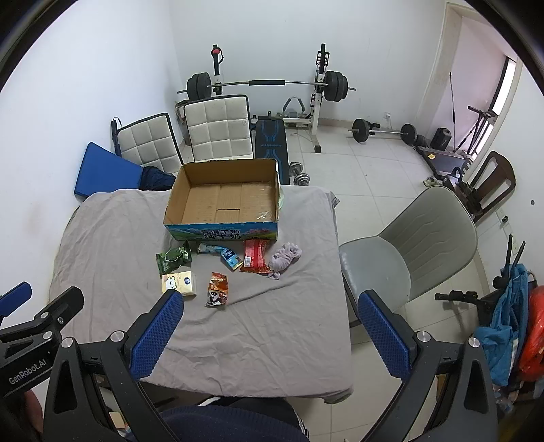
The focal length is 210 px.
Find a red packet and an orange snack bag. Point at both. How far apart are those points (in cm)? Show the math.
Red packet: at (255, 260), depth: about 58.9 cm
Orange snack bag: at (218, 289), depth: about 53.5 cm
Difference in the image plane: about 12.2 cm
Depth difference = 58.9 - 53.5 = 5.4 cm
Straight-line distance = sqrt(difference in the image plane^2 + depth difference^2) = sqrt(12.2^2 + 5.4^2) = 13.3 cm
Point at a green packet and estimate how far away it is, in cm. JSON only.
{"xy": [173, 260], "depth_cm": 58.1}
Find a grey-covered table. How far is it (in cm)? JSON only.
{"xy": [112, 238], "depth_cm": 64.4}
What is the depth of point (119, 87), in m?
0.868
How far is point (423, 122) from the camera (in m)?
2.041
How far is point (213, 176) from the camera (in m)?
0.736
